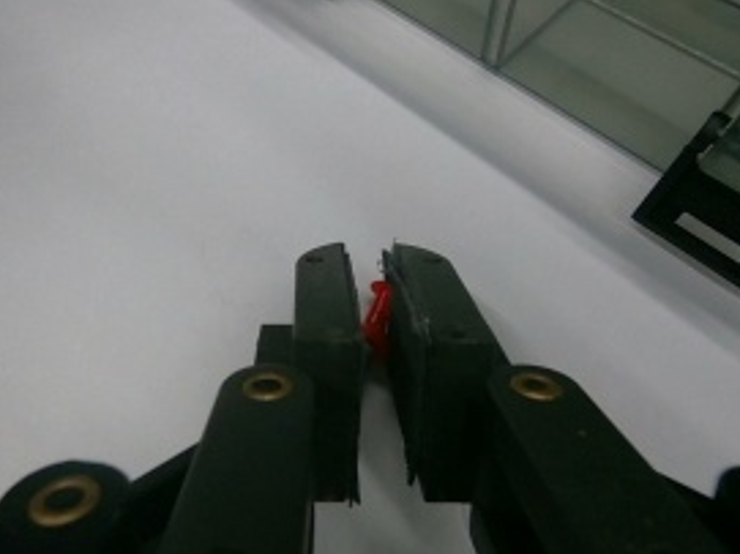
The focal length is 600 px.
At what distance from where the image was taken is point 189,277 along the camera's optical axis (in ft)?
0.393

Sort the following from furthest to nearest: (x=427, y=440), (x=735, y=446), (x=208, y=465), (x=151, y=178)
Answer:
(x=151, y=178) → (x=735, y=446) → (x=427, y=440) → (x=208, y=465)

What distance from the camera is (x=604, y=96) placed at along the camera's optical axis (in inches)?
4.79

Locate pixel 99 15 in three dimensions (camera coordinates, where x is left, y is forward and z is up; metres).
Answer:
(0.073, 0.152, 0.071)

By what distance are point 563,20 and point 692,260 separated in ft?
0.172

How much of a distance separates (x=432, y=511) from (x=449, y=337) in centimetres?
4.3

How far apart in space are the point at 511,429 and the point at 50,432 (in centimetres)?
8.7

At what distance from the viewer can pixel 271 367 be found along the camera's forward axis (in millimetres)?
70

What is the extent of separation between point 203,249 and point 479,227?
57 mm

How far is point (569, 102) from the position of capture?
0.130m

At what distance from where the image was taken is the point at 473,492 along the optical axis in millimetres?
77

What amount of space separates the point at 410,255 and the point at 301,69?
0.073 metres

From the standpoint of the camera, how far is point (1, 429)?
0.350ft

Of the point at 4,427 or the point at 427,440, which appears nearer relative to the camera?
the point at 427,440

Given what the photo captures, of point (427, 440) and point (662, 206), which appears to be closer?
point (427, 440)

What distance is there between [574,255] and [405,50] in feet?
0.211

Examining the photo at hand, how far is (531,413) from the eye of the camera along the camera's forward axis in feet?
0.215

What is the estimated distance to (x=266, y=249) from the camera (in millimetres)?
122

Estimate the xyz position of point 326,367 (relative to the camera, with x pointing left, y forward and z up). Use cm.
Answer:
(0.5, 7.3, -1.1)

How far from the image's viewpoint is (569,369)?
0.367ft

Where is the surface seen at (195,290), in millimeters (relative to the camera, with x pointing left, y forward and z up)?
(36, 118, -3)

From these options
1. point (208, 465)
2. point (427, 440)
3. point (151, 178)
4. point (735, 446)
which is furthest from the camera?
point (151, 178)

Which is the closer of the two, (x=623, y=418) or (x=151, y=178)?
(x=623, y=418)
